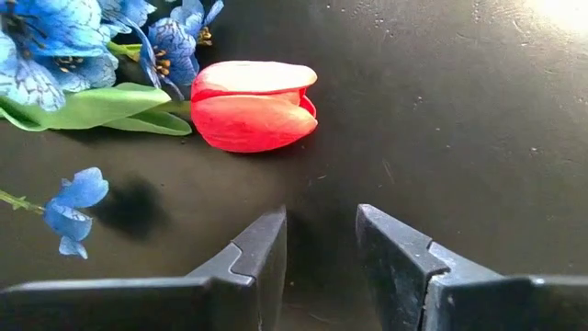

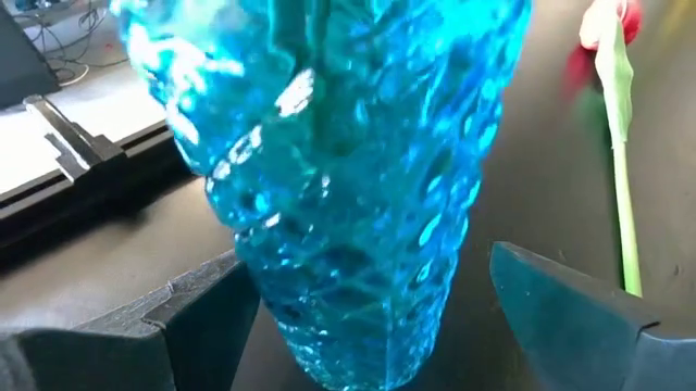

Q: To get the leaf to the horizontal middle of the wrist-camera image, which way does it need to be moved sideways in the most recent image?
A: Left.
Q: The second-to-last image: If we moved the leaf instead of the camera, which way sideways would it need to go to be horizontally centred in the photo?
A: Right.
